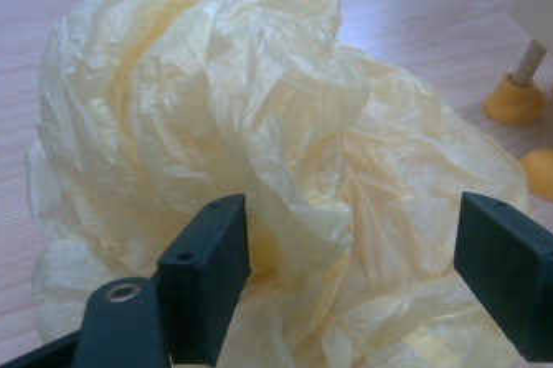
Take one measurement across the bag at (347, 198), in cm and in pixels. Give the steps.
Actual span ≈ 24.9 cm
Opposite edges: (30, 198), (527, 198)
Span in the image = 527 − 30 = 497 px
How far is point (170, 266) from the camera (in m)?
0.07
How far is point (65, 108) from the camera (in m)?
0.10
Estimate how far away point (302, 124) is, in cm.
9.5
